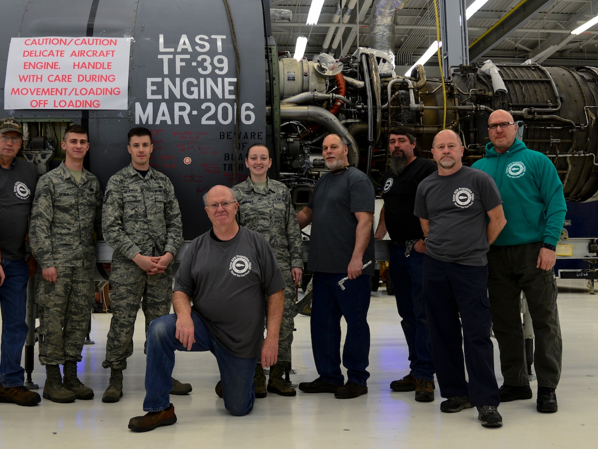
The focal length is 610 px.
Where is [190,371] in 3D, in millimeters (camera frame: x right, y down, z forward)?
(-1031, 1384, 5734)

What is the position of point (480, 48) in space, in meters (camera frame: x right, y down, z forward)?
(5.95, -5.81, 20.12)

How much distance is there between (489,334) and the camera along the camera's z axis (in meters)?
4.13

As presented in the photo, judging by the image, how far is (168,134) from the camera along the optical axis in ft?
15.4

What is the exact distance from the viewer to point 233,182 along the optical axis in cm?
484

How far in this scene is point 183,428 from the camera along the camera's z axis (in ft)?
12.4

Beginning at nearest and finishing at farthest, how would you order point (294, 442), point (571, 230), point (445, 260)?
1. point (294, 442)
2. point (445, 260)
3. point (571, 230)

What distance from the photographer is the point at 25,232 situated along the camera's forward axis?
4.44 meters

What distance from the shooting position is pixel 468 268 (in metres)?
4.13

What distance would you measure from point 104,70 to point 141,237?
1373 millimetres

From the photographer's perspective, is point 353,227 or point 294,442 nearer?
point 294,442

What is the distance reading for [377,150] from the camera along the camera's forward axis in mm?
5730

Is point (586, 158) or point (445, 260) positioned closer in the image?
point (445, 260)

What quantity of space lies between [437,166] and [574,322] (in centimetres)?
624

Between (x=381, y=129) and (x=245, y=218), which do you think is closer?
(x=245, y=218)

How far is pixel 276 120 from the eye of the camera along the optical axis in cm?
496

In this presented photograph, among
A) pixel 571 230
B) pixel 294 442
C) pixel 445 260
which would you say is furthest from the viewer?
pixel 571 230

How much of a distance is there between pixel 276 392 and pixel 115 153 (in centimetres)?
225

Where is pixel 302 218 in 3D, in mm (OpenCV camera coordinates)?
(27, -56, 4938)

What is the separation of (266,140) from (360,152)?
1054 mm

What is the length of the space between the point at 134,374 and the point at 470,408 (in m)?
2.93

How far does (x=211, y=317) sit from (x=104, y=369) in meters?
2.34

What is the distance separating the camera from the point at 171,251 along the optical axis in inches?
176
